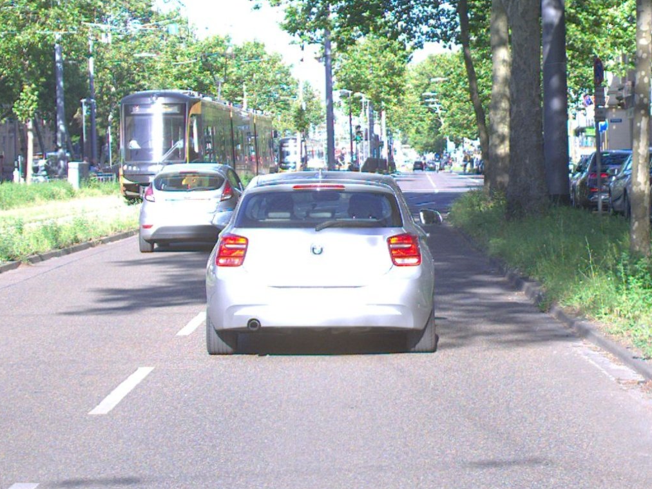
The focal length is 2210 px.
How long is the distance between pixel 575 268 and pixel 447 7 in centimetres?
4537

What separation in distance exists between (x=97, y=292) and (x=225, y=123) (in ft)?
146

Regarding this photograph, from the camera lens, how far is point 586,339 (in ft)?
60.0

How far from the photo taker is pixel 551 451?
11500 millimetres

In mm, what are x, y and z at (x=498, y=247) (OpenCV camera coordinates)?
(2678, 47, 34115)

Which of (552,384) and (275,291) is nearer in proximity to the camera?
(552,384)

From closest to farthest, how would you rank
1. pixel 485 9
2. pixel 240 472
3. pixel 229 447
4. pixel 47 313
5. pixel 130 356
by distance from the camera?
1. pixel 240 472
2. pixel 229 447
3. pixel 130 356
4. pixel 47 313
5. pixel 485 9

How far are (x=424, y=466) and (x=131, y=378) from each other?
15.8 feet

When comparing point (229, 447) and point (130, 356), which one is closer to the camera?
point (229, 447)

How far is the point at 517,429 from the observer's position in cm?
1238

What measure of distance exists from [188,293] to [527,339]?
24.0 feet

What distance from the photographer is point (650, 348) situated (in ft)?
53.4

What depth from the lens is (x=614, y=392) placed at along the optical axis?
46.1ft

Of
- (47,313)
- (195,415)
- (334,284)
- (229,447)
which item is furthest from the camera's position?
(47,313)

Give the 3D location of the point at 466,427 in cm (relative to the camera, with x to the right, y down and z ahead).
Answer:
(80, 104, 1260)

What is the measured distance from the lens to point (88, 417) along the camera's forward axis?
13170mm

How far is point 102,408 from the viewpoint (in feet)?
44.5

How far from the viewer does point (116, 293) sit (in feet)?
82.3

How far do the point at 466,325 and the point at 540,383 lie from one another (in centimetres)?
515

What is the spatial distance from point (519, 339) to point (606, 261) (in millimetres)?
6508

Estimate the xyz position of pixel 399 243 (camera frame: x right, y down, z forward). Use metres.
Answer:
(0.53, 0.00, 16.00)

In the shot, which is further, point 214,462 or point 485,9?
point 485,9

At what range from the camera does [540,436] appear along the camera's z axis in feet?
39.6
